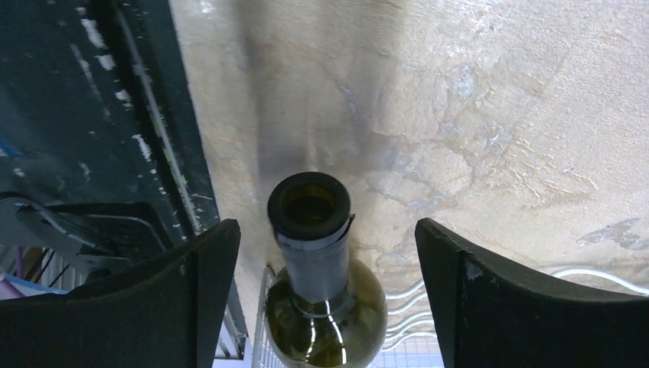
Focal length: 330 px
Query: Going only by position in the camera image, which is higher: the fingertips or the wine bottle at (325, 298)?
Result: the fingertips
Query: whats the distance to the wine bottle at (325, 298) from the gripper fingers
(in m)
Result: 0.035 metres
